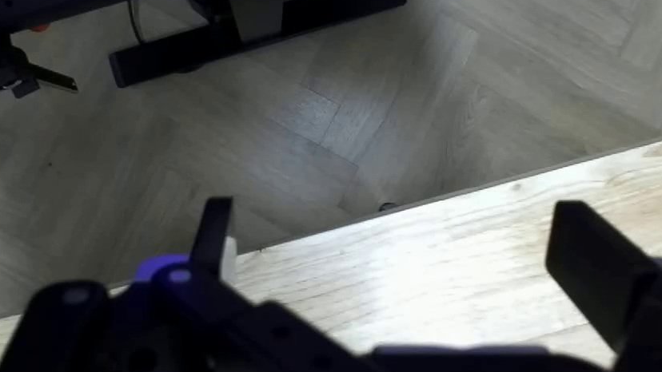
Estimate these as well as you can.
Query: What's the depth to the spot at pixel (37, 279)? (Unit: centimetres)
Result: 121.1 centimetres
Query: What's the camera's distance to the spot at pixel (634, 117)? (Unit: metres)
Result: 1.283 metres
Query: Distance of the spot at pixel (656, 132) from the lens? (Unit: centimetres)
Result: 129.0 centimetres
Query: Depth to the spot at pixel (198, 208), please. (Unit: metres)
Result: 1.226 metres
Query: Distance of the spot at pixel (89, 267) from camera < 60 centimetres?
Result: no
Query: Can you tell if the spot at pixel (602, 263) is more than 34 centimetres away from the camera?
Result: no
